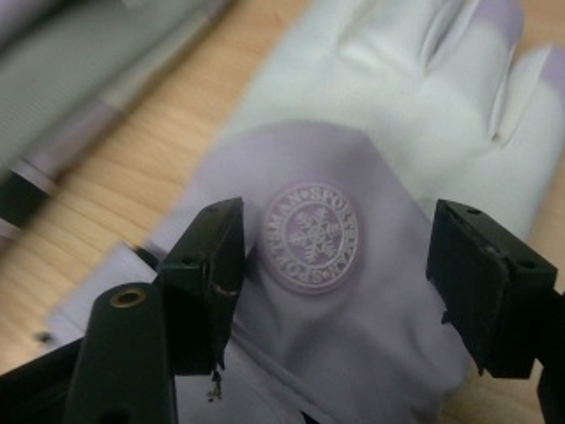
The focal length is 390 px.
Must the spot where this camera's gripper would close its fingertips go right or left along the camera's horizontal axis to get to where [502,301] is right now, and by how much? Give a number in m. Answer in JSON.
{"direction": "right", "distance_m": 0.026}

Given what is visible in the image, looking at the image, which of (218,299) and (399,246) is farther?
(399,246)

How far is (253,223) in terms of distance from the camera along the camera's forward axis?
124mm

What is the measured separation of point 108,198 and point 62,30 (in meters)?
0.072

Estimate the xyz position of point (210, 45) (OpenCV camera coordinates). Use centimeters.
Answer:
(-3.5, -8.2, 18.9)

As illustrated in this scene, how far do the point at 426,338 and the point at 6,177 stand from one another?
0.148 m

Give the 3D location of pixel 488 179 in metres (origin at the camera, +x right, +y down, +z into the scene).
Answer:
(0.070, -0.011, 0.127)

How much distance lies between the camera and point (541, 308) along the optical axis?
0.215 feet

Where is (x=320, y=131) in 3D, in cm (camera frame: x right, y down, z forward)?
(1.4, -3.0, 14.2)

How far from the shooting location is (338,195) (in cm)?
12.5

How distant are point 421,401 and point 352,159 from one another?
0.078 m

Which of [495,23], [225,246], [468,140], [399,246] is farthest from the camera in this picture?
[495,23]

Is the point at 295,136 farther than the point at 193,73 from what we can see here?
No

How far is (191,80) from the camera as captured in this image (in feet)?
0.592

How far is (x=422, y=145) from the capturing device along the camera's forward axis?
14.4cm

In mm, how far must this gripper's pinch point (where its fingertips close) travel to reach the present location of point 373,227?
18

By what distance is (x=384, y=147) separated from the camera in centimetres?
14.6

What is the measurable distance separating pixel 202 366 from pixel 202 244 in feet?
0.075

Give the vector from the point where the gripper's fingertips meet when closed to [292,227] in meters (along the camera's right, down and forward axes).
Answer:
(-0.011, -0.002, 0.009)

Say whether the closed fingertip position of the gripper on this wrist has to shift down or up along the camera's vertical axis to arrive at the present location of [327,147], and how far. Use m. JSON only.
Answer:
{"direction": "up", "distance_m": 0.030}

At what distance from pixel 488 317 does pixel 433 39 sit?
12.9cm

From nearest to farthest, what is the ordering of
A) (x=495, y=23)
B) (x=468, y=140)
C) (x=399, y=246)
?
(x=399, y=246)
(x=468, y=140)
(x=495, y=23)

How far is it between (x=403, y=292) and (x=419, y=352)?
17 mm

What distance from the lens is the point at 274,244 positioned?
0.119 m

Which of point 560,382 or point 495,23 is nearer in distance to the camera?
point 560,382

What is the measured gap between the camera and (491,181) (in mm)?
125

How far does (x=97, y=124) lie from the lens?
15.9 centimetres
